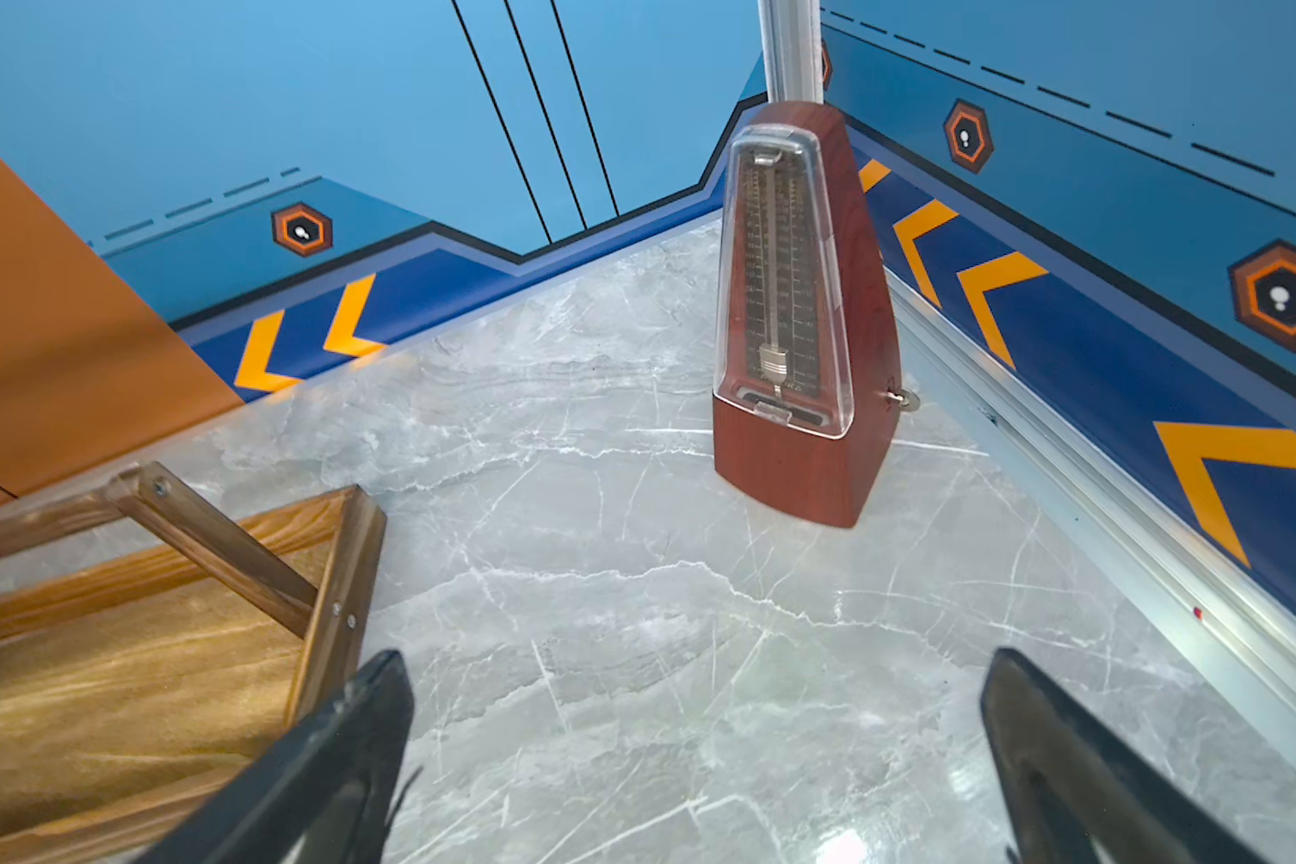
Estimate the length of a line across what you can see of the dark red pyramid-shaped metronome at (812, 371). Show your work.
Physical size: about 20.3 cm
Edge pixels: (805, 518), (825, 105)
Size in the image = sqrt((825 - 805)^2 + (518 - 105)^2) = 413 px
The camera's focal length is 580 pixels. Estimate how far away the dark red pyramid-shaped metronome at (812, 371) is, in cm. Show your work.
Depth = focal length * physical size / size in the image = 580 * 20.3 / 413 = 28.5 cm
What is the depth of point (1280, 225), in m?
0.23
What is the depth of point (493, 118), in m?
0.50
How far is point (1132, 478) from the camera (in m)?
0.34
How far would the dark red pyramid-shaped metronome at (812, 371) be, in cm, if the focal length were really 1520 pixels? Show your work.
Depth = focal length * physical size / size in the image = 1520 * 20.3 / 413 = 74.7 cm
